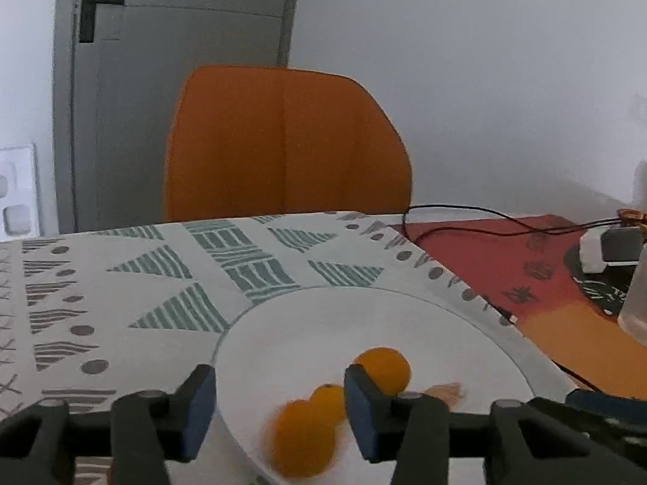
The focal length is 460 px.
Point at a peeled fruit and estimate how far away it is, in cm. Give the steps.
Location: (302, 440)
Opposite edges: (264, 443), (336, 435)
Size in the image = √((336 − 264)² + (443 − 435)²) = 72 px
True size ≈ 3.4 cm
Depth = focal length × true size / size in the image = 460 × 3.4 / 72 = 21.7 cm
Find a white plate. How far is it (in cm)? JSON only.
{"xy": [298, 340], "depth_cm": 31.5}
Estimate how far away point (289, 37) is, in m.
1.638
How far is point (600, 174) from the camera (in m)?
0.716
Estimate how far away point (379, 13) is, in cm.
119.1
